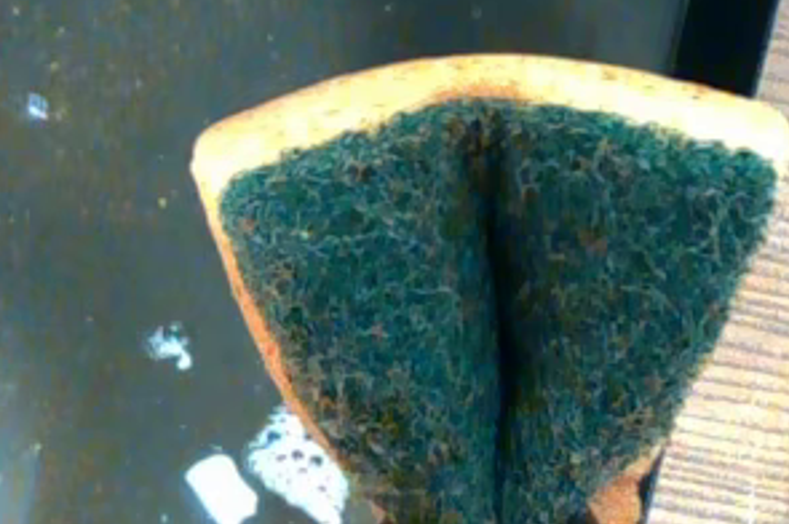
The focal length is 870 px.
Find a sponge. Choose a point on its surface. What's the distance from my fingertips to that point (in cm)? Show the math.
Where the fingertips would meet: pixel (478, 512), depth ≈ 9.5 cm
Sponge: pixel (488, 215), depth ≈ 8.2 cm
Ahead = object depth - fingertip depth = 8.2 - 9.5 = -1.3 cm
Right of the fingertips ≈ 0.1 cm
Down from the fingertips ≈ -3.3 cm
Total distance = sqrt(ahead^2 + right^2 + down^2) = sqrt((-1.3)^2 + 0.1^2 + (-3.3)^2) = 3.5 cm
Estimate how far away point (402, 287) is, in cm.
7.5
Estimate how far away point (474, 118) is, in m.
0.078
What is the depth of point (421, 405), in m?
0.074
